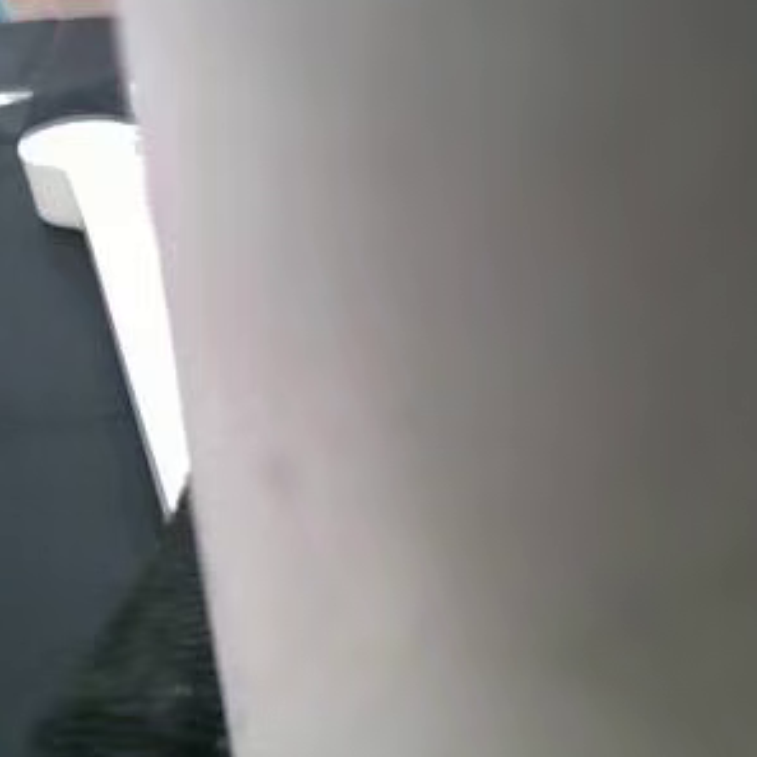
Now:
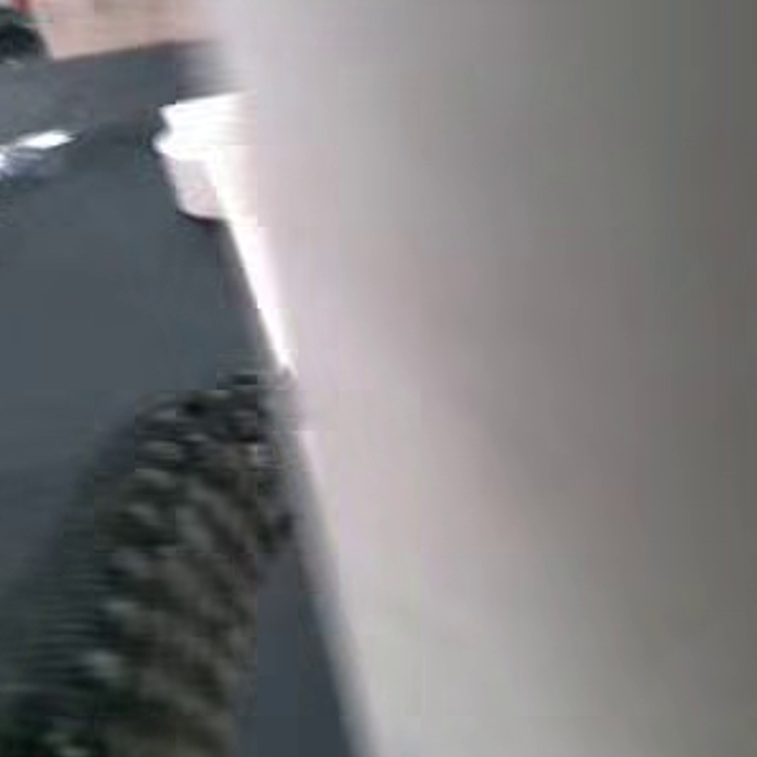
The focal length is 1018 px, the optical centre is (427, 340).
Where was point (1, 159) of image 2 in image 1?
out of view
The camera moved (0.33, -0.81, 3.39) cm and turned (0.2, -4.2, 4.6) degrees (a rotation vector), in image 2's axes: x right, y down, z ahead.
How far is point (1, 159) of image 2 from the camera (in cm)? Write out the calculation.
Match in image 1: out of view, so can't triangulate
Depth by eye ≈ 63.6 cm
